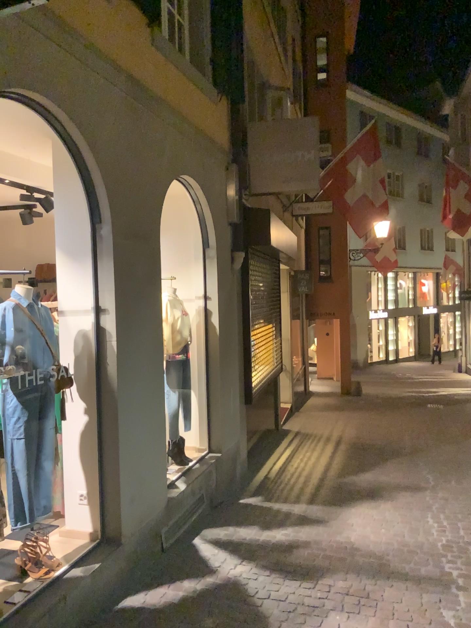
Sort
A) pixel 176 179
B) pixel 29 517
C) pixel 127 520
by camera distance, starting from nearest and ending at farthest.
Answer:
pixel 29 517 < pixel 127 520 < pixel 176 179

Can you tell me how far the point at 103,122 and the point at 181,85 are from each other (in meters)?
1.52

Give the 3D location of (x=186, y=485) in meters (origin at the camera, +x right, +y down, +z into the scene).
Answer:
(-0.41, 1.52, 4.45)

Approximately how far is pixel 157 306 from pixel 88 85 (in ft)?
4.84

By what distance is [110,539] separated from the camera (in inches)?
131

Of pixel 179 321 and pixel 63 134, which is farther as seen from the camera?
pixel 179 321

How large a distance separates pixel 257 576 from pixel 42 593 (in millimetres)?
1360

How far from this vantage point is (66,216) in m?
3.37

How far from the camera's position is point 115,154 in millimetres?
3373

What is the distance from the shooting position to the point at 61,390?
3104 mm

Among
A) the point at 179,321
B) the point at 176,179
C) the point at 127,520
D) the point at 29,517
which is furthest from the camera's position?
the point at 179,321

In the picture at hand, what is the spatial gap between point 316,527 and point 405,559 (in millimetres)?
769

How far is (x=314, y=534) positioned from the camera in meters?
4.12

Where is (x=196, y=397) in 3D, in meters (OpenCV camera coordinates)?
(-0.37, 0.86, 5.00)

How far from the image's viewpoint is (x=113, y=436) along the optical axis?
339cm

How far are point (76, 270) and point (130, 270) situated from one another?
1.13 ft

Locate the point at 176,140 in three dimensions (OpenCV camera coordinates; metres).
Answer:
(-0.48, -1.38, 4.29)

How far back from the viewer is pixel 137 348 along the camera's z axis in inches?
138

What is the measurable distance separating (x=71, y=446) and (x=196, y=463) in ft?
5.68

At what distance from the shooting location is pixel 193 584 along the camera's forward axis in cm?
328

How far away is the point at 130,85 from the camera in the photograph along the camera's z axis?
3.52 m

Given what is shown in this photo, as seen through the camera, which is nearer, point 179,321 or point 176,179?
point 176,179
